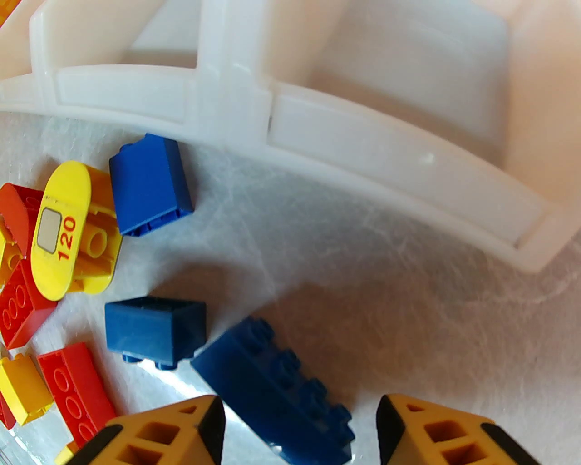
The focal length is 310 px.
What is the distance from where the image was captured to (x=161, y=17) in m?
0.132

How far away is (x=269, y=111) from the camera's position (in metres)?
0.080

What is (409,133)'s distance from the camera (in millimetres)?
73

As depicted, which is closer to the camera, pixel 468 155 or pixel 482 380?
pixel 468 155

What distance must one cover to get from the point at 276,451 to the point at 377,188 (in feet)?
0.305

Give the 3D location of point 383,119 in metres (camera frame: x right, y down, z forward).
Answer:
(0.024, -0.035, 0.074)

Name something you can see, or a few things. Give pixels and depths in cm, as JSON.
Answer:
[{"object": "square blue lego", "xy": [154, 329], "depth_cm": 9.4}, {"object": "long blue lego", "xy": [272, 381], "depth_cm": 9.0}]

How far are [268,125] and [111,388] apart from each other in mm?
151

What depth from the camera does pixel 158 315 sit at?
0.094 metres

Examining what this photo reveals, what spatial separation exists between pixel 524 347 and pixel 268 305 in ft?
0.415

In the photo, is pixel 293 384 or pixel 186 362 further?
pixel 186 362

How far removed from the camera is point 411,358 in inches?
4.53

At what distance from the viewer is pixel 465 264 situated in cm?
11.4

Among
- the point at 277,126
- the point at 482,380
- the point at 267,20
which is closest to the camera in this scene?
the point at 267,20

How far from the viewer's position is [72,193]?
0.329 ft

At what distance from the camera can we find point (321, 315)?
120 millimetres

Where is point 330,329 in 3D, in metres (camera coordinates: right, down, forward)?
(0.015, 0.032, 0.119)

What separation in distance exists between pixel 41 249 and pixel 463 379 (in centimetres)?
20.2
